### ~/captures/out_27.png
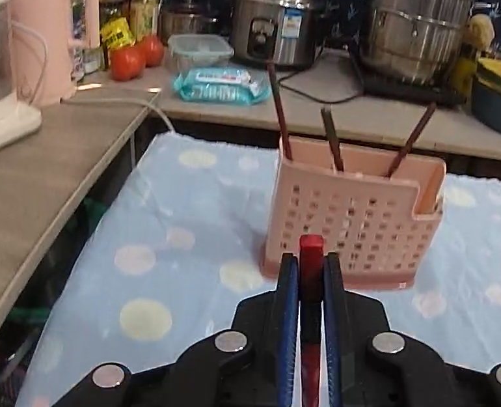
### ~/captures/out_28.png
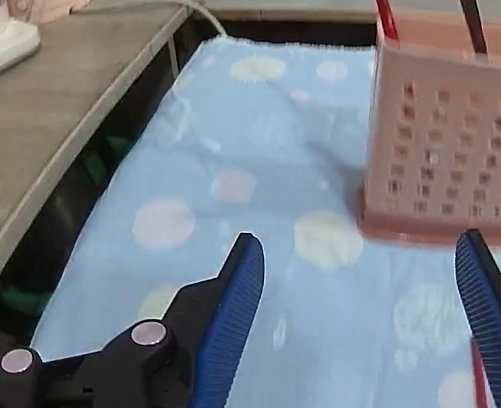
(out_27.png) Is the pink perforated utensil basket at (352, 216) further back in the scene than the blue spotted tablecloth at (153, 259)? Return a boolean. False
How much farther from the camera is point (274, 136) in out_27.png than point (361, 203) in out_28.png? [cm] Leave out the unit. 43.6
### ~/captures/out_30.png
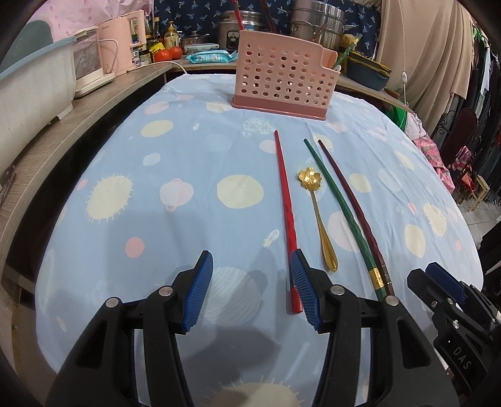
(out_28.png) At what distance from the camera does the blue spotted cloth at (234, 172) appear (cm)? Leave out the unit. 38.6
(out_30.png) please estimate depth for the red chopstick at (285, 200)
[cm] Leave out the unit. 18.8
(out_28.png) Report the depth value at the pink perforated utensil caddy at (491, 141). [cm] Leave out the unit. 25.6
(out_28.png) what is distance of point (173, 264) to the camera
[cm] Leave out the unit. 32.6
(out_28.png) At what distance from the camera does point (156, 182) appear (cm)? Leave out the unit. 38.8
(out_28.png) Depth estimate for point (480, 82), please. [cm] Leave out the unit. 22.8
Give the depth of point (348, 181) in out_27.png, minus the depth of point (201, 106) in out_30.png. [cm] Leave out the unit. 6.0
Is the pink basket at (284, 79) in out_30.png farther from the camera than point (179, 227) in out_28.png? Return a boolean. False
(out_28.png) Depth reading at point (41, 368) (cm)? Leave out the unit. 8.2
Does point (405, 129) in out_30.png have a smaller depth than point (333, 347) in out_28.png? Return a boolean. False
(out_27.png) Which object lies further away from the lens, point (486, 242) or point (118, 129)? point (118, 129)
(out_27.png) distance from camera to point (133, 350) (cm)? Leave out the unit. 35.1
